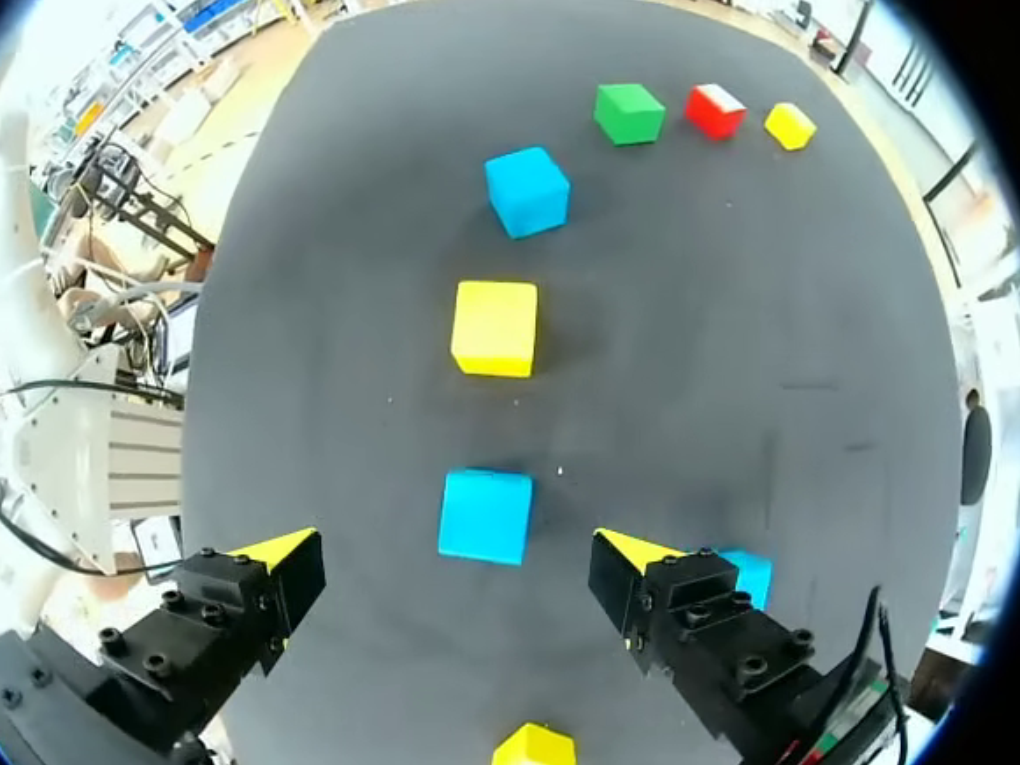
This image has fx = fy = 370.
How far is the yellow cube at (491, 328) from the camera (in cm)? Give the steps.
True size ≈ 3.0 cm
Opposite edges: (453, 326), (535, 331)
Apparent size = √((535 − 453)² + (331 − 326)²) = 82 px
Distance from the camera = focal length × true size / apparent size = 370 × 3.0 / 82 = 13.5 cm
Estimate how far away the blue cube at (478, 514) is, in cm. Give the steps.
True size ≈ 3.1 cm
Opposite edges: (441, 509), (530, 521)
Apparent size = √((530 − 441)² + (521 − 509)²) = 90 px
Distance from the camera = focal length × true size / apparent size = 370 × 3.1 / 90 = 12.7 cm
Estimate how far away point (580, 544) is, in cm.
14.5
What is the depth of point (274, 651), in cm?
6.7
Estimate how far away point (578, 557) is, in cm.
14.4
